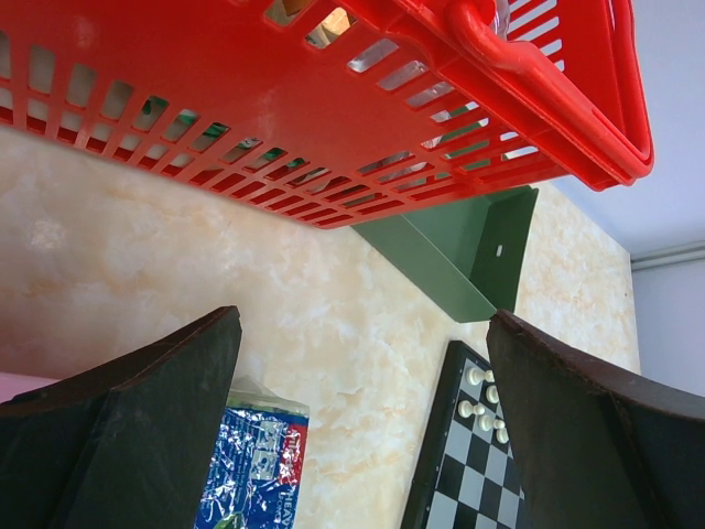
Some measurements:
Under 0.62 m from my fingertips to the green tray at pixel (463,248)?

Yes.

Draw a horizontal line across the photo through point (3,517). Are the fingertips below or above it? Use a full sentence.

The fingertips appear above point (3,517) in the photo.

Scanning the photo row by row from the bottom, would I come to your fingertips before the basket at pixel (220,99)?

Yes.

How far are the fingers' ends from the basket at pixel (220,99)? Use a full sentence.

The basket at pixel (220,99) sits 12.0 cm from the gripper's fingertips.

